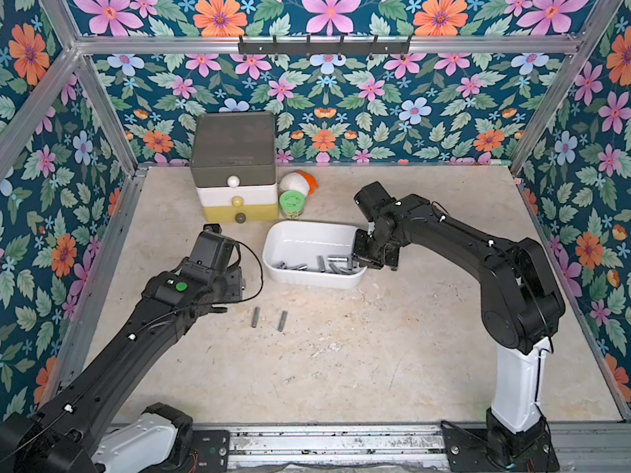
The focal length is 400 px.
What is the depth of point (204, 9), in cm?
90.0
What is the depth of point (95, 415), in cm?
42.5
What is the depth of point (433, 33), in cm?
94.6
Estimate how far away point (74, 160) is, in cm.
100.1
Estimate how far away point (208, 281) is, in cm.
61.4
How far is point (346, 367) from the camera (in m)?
0.85
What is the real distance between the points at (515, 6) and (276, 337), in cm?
91.1
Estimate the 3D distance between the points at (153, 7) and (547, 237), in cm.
116.4
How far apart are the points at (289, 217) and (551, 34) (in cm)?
77.1
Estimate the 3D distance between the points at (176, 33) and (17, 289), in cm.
64.8
